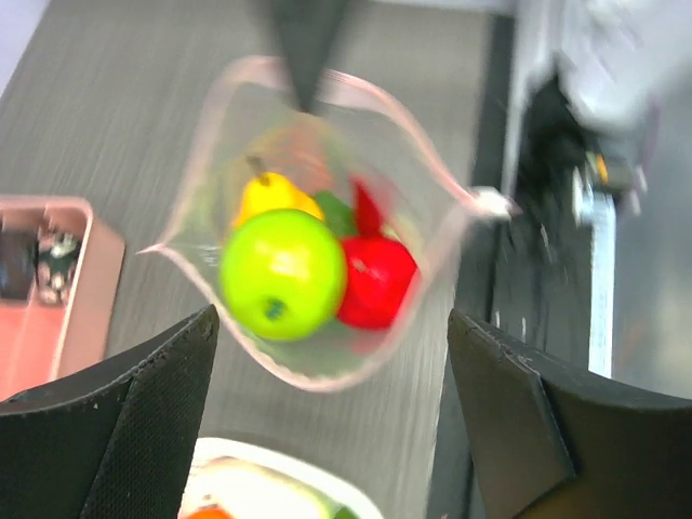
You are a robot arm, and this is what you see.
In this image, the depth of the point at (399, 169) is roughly 230mm.
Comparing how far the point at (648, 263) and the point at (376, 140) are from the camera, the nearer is the point at (376, 140).
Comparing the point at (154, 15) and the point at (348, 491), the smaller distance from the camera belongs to the point at (348, 491).
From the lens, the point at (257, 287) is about 240mm away.
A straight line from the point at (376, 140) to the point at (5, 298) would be 472mm long.
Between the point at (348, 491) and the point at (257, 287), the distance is 220mm.
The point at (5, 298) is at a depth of 461mm.
